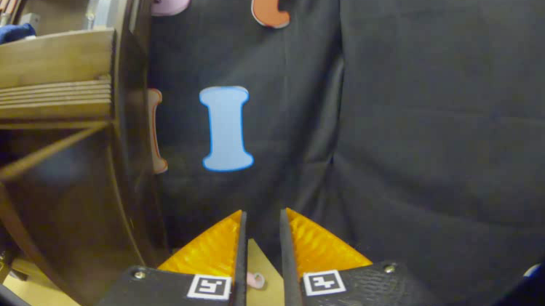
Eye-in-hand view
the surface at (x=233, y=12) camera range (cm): 65.7
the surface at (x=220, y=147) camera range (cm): 76.1
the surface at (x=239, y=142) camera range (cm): 78.6
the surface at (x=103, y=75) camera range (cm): 24.3
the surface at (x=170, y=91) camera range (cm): 64.9
